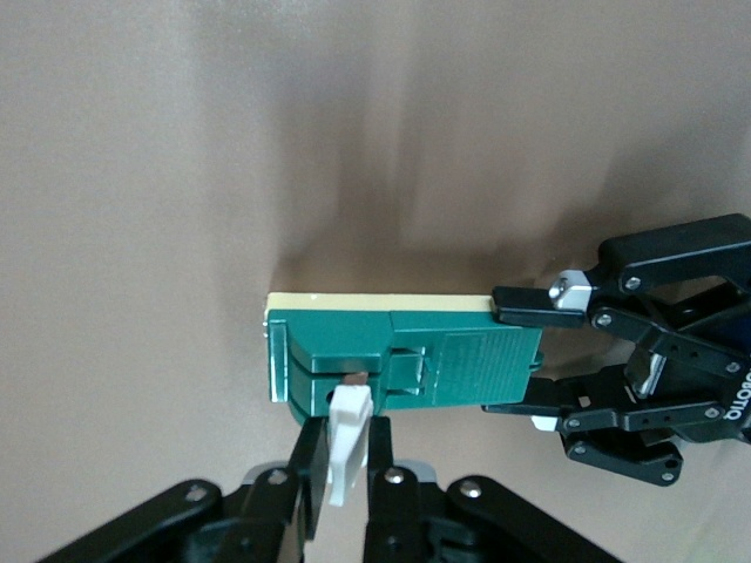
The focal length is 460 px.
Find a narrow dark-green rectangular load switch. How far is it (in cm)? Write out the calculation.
Pixel: (428, 351)
Endpoints: (269, 357), (541, 357)
Size in the image = 541 - 269 = 272 px
Real size: about 11.9 cm
Distance from the camera = focal length * real size / size in the image = 460 * 11.9 / 272 = 20.1 cm
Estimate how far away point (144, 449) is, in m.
0.231
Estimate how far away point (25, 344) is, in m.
0.197
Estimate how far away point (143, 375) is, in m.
0.211
